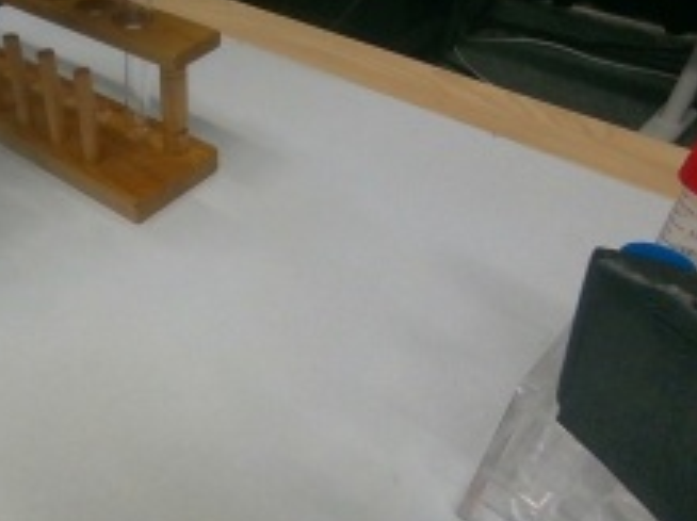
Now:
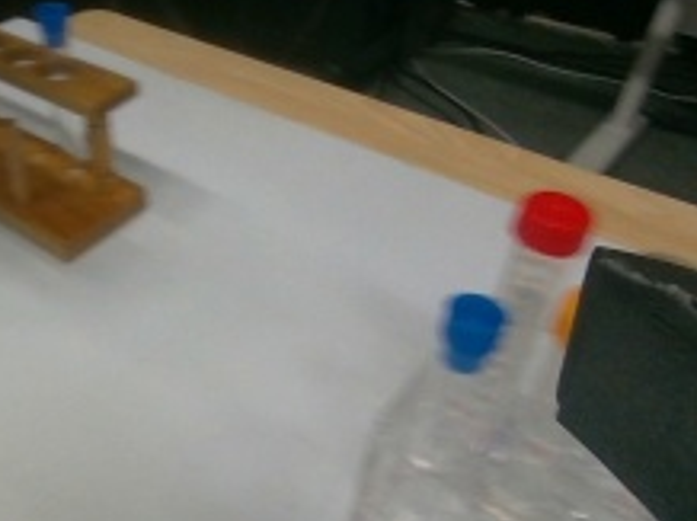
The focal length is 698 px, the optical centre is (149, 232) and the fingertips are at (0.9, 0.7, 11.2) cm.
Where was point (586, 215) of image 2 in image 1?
out of view
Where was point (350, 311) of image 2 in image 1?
[443, 282]
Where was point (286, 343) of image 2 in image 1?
[376, 312]
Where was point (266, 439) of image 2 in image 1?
[363, 410]
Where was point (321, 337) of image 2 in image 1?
[414, 307]
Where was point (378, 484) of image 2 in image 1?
[507, 456]
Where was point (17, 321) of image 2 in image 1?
[87, 282]
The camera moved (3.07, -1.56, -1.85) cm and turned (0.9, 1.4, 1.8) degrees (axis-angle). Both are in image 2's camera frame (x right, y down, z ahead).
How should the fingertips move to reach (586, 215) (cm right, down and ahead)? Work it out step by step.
In image 1: out of view, so can't triangulate
Depth by eye ≈ 20.3 cm
Right of the camera = (x - centre x) · depth / focal length = (586 - 149) · 20.3 / 698 = 12.7 cm
Down from the camera = (y - centre y) · depth / focal length = (215 - 232) · 20.3 / 698 = -0.5 cm
From the fingertips = (right, down, depth) - fingertips = (12.7, -0.5, 20.3) - (0.9, 0.7, 11.2) = (11.8, -1.2, 9.1) cm
Is that point where the fingertips would close? no
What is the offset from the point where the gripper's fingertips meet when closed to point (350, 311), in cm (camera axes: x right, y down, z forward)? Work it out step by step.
In image 1: (443, 282)
Lens distortion: small
Without the rotation = (443, 282) rotated by (-0.9, -1.4, -1.8) degrees = (425, 284)
Shift in x = 425 - 350 = 75 px
Pixels from centre = 425 - 149 = 276 px
Depth = (focal length · move right - pixels from centre · move ahead) / shift = (698 · 3.07 - 276 · (-1.85)) / 75 = (2142.86 - (-510.6)) / 75 = 2653.46 / 75 = 35.4 cm
Right of the camera = (x - centre x) · depth / focal length = (350 - 149) · 35.4 / 698 = 10.2 cm
Down from the camera = (y - centre y) · depth / focal length = (311 - 232) · 35.4 / 698 = 4.0 cm
From the fingertips = (right, down, depth) - fingertips = (10.2, 4.0, 35.4) - (0.9, 0.7, 11.2) = (9.3, 3.3, 24.2) cm
Is that point where the fingertips would close? no
